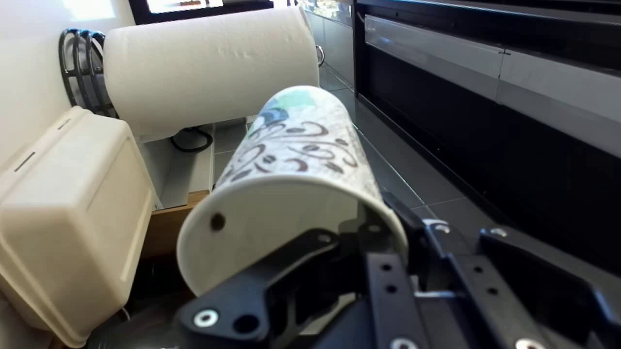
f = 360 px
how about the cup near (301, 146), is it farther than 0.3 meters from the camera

no

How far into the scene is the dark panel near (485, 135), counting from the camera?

roughly 0.659 meters

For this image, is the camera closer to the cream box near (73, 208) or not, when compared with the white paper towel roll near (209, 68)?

yes

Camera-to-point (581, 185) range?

roughly 0.477 meters

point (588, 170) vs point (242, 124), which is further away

point (242, 124)

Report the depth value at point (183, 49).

roughly 0.469 meters

